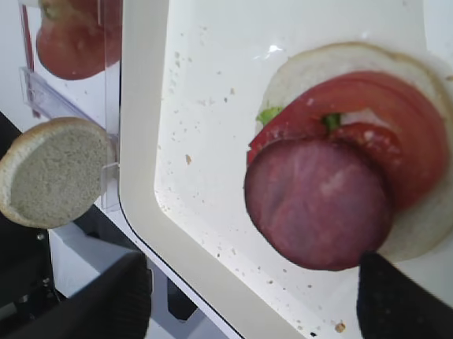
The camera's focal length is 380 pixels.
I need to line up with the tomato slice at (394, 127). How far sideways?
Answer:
4.8 centimeters right
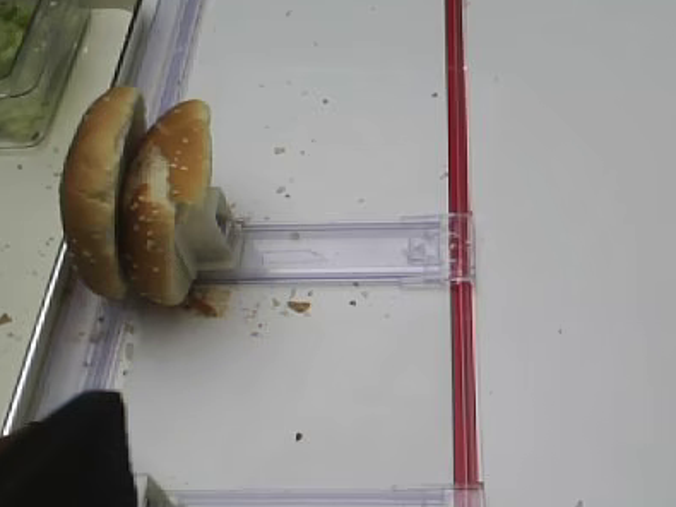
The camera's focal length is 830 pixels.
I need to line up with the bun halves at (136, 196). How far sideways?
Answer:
10.9 centimeters left
